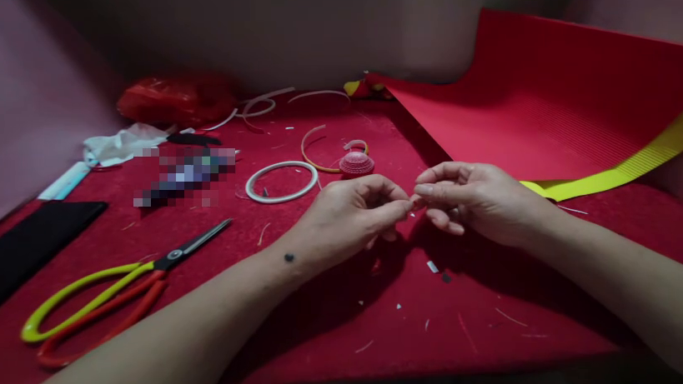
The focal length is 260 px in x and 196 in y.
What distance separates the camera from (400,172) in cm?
33.7

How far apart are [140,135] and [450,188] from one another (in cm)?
50.0

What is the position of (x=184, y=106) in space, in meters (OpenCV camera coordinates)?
(-0.248, -0.186, 0.458)

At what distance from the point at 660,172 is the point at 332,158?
0.40 m

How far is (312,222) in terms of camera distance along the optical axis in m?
0.20

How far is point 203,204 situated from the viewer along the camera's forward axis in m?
0.36

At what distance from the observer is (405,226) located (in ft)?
0.92

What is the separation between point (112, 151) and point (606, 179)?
2.228ft

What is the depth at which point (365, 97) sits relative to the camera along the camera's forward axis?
48.8cm

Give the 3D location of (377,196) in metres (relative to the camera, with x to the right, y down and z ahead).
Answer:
(0.034, 0.006, 0.241)

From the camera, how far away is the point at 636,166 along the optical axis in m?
0.25

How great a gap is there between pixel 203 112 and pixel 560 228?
1.819ft

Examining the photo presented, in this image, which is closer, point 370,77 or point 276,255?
point 276,255

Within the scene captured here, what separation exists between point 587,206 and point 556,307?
0.472 ft

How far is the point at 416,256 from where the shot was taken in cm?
25.6

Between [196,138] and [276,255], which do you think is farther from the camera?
[196,138]

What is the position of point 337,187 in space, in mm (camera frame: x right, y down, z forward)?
(-2, -5, 203)

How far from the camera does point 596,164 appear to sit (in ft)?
0.90

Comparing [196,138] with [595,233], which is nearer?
[595,233]

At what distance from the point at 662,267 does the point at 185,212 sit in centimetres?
43.2

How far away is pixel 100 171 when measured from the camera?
1.489 ft
